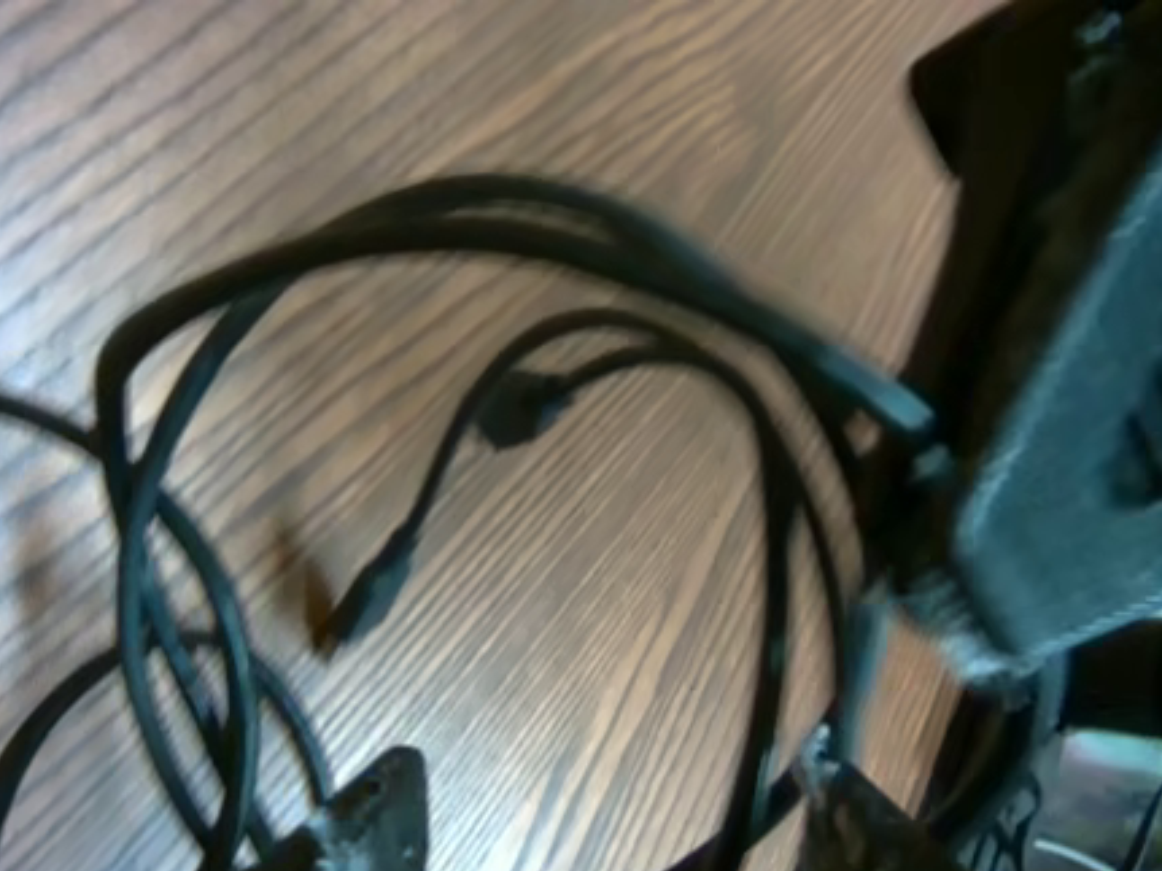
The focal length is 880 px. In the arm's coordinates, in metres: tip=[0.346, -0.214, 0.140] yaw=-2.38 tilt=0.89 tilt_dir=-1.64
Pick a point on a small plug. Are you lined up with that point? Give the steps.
Small plug: pixel (521, 408)
Spot straight below the gripper: (196, 671)
Error right in the picture ≈ 0.094 m
Error up in the picture ≈ 0.075 m
Picture right, in the arm's axes = (cos(yaw), sin(yaw)) = (cos(-2.38), sin(-2.38)) = (-0.724, -0.690)
Picture up, in the arm's axes = (-sin(yaw), cos(yaw)) = (0.690, -0.724)
Move = error right × picture right + error up × picture up = 0.094 × (-0.724, -0.690) + 0.075 × (0.690, -0.724) = (-0.016, -0.119) m
New position = tip + move = (0.346, -0.214) + (-0.016, -0.119) = (0.330, -0.333) m
Length of the move = √((-0.016)² + (-0.119)²) = 0.120 m
Lined up (within 0.02 m)? 0.120 ≥ 0.02, so no
